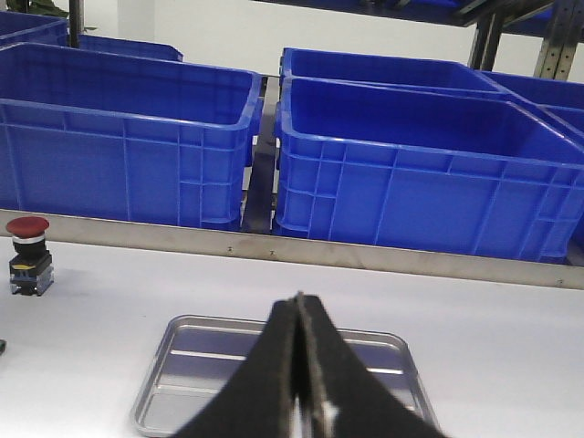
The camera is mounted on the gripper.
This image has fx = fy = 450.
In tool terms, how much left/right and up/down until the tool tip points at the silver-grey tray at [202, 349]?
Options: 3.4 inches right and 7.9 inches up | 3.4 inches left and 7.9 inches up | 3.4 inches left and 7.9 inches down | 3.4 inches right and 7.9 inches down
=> 3.4 inches left and 7.9 inches down
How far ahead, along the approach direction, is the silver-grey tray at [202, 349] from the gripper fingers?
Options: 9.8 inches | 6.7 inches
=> 9.8 inches
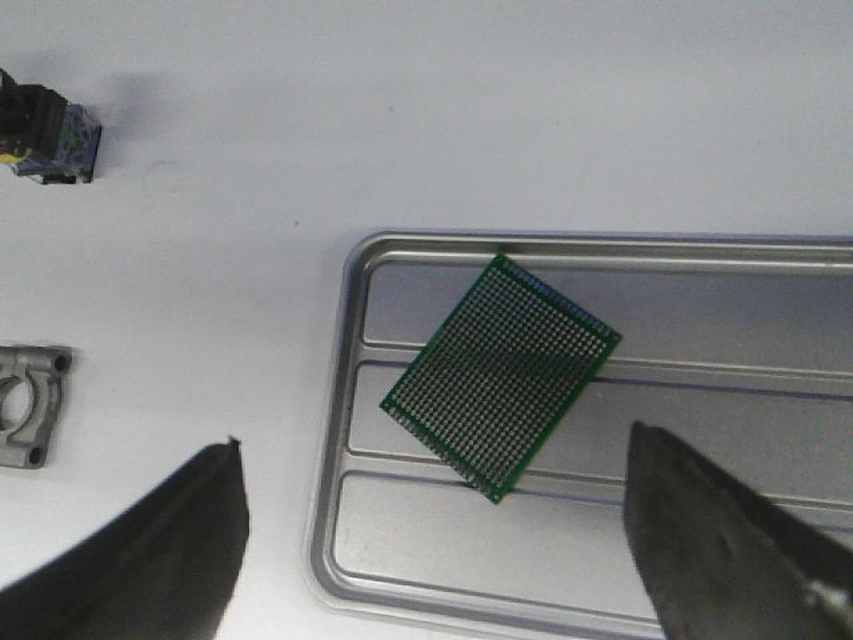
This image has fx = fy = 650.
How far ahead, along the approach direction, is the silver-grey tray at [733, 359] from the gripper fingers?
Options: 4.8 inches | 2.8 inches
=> 4.8 inches
